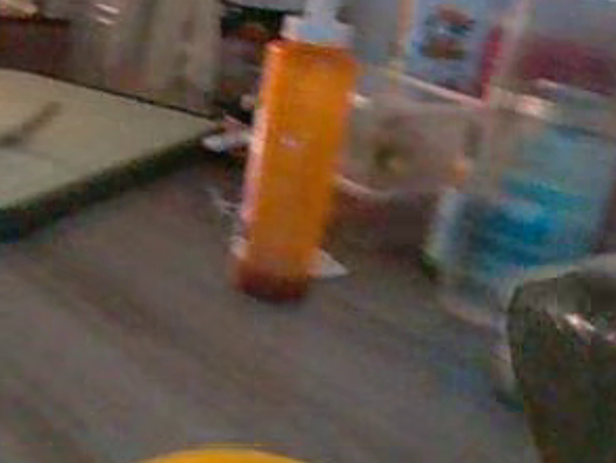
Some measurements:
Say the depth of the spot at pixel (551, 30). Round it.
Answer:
50 centimetres
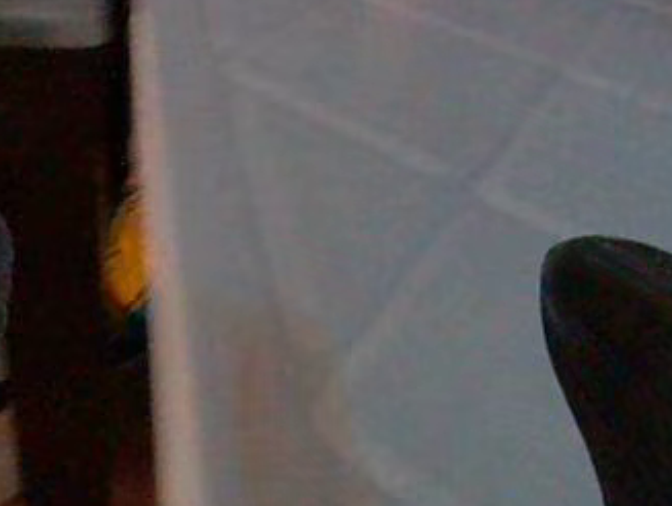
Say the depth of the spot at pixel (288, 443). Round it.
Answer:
17 centimetres
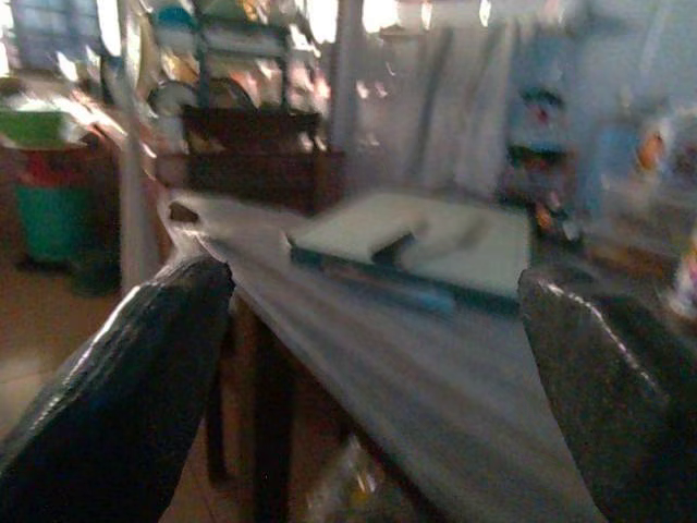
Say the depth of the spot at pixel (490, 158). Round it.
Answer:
91 centimetres
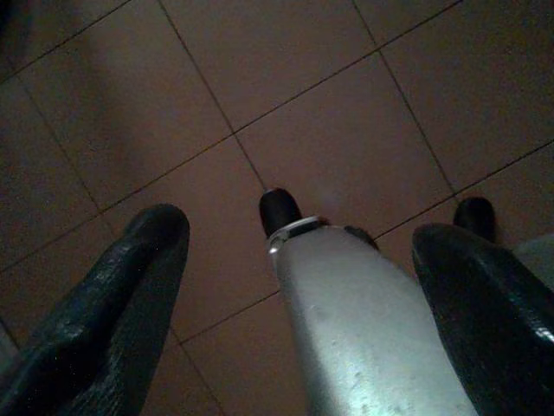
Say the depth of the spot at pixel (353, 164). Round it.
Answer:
62 centimetres
